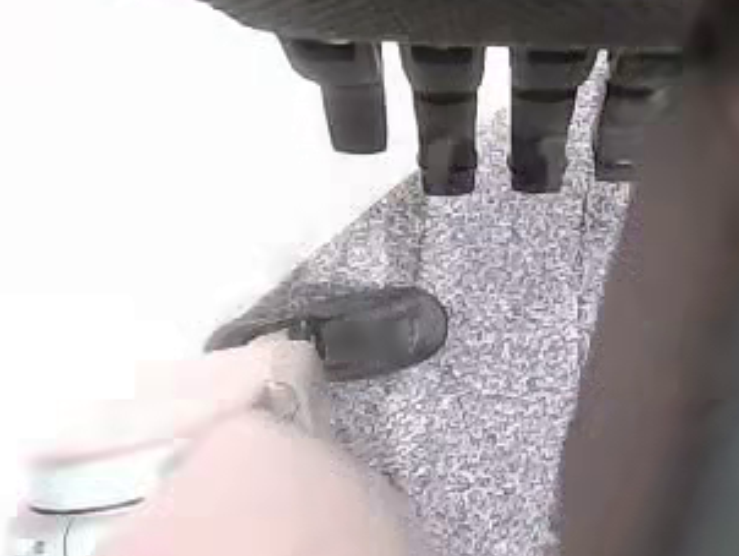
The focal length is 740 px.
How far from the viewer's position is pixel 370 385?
25.12 inches

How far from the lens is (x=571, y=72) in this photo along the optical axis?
130mm

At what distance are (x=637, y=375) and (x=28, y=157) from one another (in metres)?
0.65

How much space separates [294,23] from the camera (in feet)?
0.27

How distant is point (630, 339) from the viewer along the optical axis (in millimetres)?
63

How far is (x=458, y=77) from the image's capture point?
153 millimetres

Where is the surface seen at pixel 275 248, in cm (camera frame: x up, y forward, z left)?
(2.5, 62.1, 7.4)

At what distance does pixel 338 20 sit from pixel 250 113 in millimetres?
555

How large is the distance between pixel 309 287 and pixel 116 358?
0.17 metres

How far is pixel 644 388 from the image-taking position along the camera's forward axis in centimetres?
6.0

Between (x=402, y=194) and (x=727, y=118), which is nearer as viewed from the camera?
(x=727, y=118)

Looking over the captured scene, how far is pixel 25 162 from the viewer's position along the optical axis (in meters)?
0.63

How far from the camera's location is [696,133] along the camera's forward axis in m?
0.06

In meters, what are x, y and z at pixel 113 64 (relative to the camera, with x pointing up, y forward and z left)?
(0.172, 0.622, 0.202)

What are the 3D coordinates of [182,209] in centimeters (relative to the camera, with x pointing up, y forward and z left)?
(5.7, 63.1, 14.9)

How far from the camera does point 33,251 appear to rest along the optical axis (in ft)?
2.09

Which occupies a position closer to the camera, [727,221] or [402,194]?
[727,221]

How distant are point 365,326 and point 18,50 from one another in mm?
352

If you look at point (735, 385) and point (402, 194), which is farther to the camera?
point (402, 194)

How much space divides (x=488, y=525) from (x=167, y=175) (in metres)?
0.40

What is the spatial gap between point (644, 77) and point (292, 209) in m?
0.51
